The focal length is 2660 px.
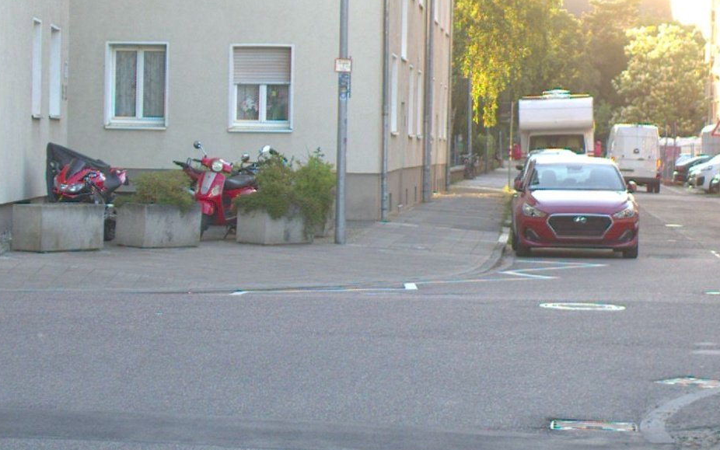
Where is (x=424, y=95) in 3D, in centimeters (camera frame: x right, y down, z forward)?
(130, -262, 5415)

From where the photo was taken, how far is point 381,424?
15.2 meters

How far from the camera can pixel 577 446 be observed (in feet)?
47.9

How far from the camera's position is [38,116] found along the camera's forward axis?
36.4 m

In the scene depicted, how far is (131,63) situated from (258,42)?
2397 mm

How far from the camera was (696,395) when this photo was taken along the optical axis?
691 inches

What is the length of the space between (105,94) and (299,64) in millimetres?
3627

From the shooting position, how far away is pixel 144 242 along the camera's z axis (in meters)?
35.4

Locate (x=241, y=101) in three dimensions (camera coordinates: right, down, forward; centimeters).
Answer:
(-218, -225, 4882)

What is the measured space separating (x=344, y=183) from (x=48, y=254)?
818cm

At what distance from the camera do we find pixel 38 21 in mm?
36159

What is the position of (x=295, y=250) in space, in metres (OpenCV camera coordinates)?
(-0.86, 0.34, 35.91)

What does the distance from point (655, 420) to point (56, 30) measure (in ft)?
76.8

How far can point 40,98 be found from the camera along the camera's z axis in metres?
36.4

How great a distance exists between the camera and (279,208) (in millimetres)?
37163

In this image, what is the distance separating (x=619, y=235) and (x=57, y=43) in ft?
28.9

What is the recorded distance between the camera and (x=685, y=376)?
18786 millimetres
